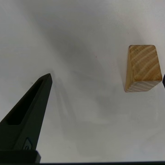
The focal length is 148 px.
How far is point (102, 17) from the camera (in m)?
0.121
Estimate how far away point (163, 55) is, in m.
0.140
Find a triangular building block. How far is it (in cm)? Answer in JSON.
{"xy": [143, 67], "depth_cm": 12.8}
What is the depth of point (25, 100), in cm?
9.1
